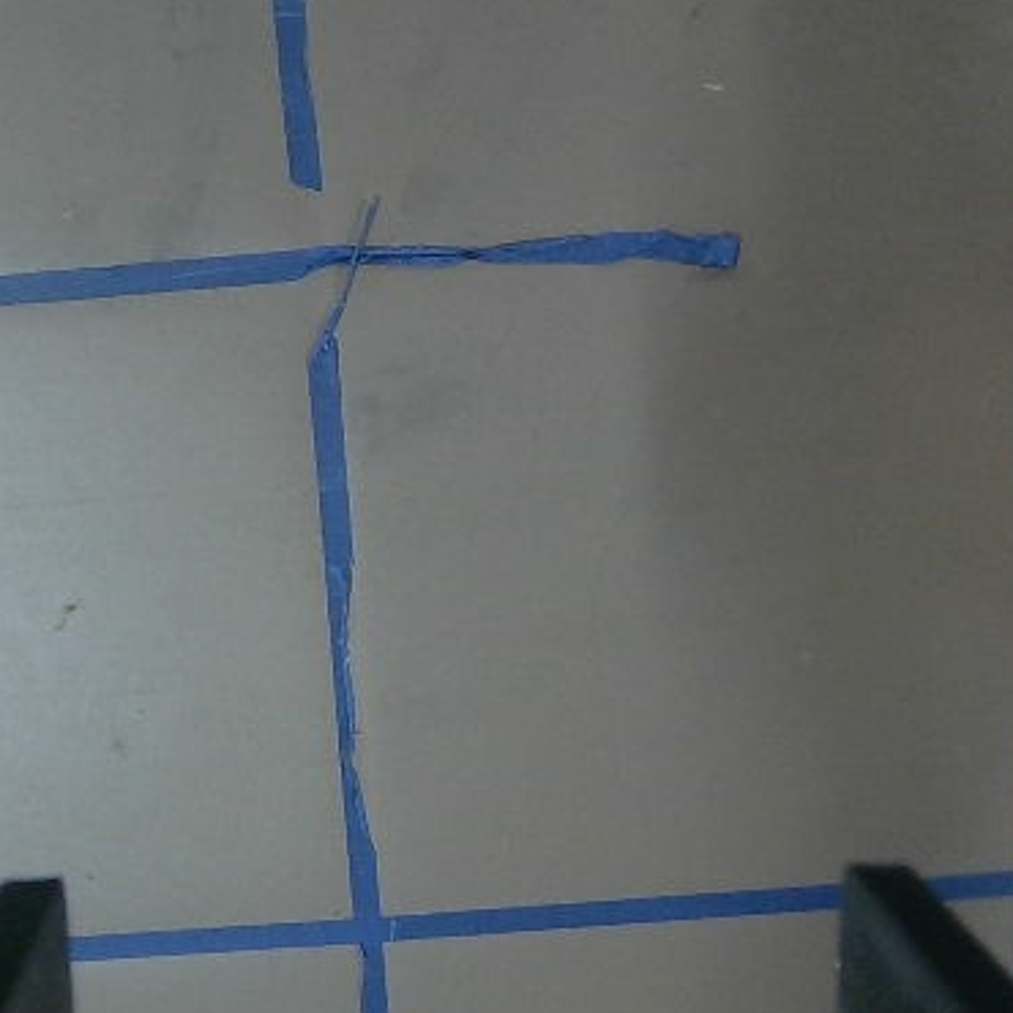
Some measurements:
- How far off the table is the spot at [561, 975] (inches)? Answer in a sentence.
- It's 0.0 inches up.
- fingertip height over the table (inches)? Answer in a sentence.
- The tips are 10.5 inches up.
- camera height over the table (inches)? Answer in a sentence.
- It's 16.1 inches up.
